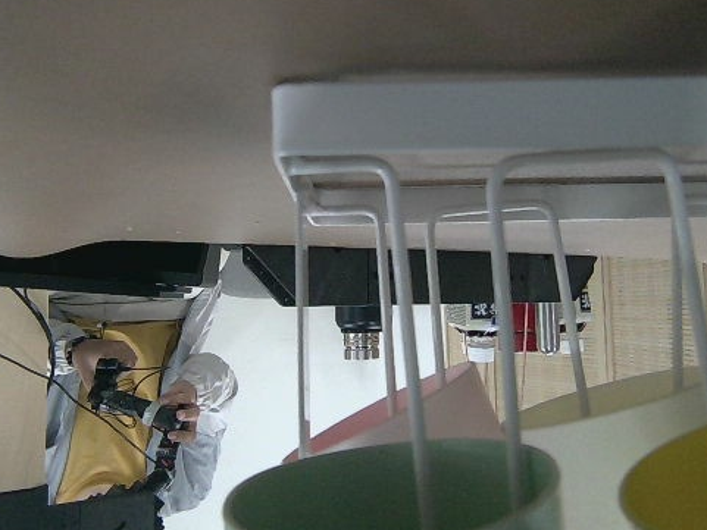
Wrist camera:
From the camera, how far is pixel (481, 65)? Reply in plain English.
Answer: It's 12.8 cm away.
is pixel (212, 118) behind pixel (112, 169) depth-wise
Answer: no
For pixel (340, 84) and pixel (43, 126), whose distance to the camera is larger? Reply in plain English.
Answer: Pixel (43, 126) is the farther one.
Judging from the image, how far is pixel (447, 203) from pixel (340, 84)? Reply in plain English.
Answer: Around 13.9 cm.
